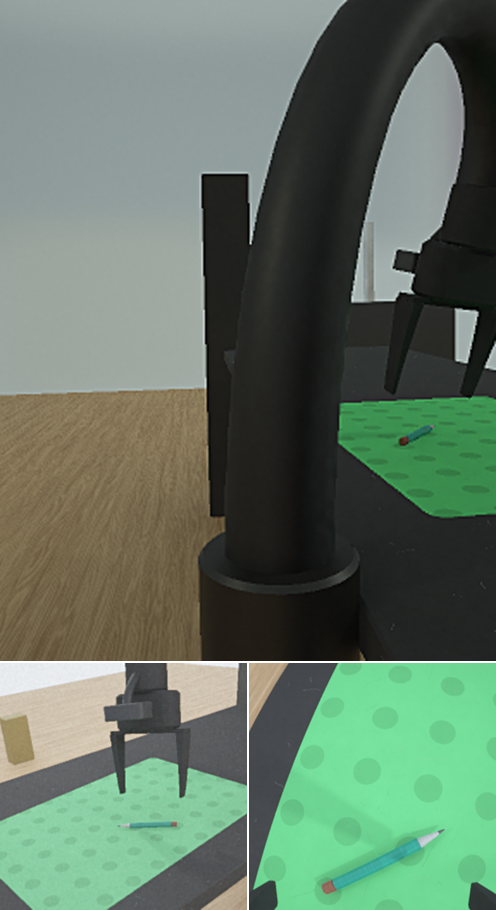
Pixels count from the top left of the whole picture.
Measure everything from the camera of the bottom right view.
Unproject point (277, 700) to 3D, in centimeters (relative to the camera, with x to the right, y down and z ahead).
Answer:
(-9.2, -8.5, 22.2)

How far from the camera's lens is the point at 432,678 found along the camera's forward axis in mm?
205

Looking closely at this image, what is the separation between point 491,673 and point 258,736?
228 millimetres

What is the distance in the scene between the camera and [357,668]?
21.8cm

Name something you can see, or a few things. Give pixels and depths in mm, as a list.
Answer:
- pen (378, 863): 165 mm

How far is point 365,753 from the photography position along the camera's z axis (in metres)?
0.195

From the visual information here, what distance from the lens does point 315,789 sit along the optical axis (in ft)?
0.635

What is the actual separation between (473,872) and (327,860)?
11.0 centimetres

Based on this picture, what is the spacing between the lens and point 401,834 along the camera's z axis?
6.95 inches

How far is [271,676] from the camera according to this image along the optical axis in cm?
100.4

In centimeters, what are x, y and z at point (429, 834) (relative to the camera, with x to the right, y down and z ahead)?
(4.0, 3.4, 16.8)

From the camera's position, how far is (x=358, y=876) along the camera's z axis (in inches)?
6.49

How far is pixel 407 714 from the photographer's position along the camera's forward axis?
199 millimetres
